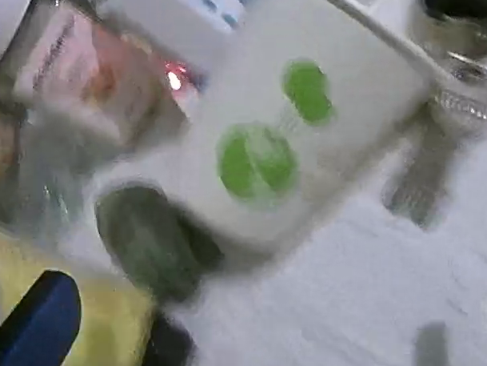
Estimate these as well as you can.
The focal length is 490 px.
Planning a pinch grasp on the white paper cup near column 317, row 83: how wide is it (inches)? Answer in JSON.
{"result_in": 2.4}

